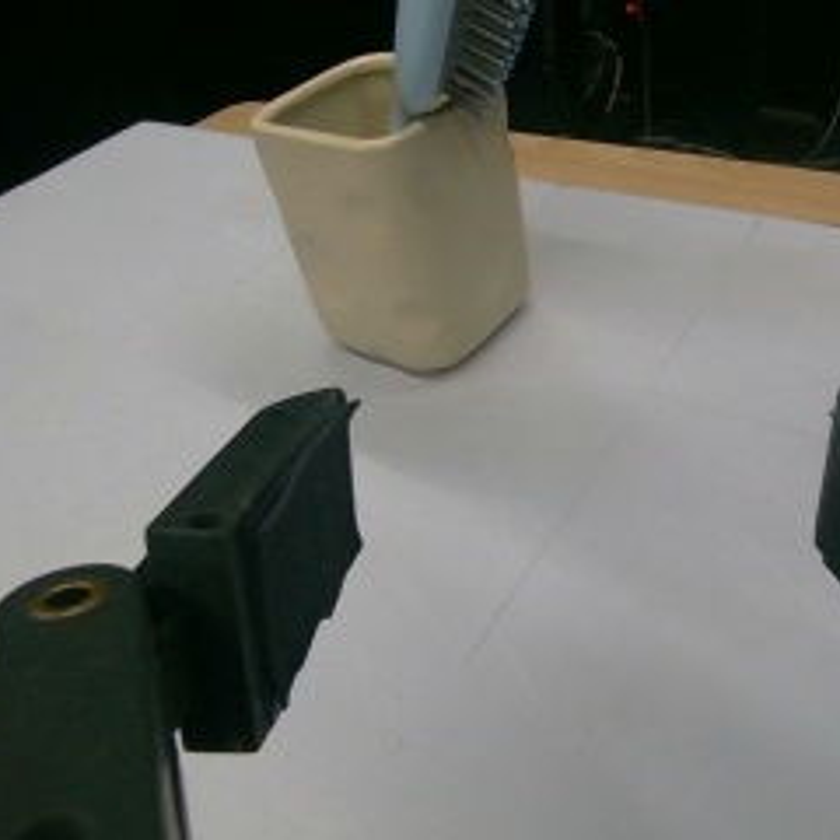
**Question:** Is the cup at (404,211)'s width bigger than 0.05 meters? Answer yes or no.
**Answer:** yes

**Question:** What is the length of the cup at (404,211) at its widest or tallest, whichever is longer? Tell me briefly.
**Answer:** Looks like 0.14 meters.

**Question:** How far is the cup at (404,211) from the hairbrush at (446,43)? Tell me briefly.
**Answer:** Estimated: 0.06 meters.

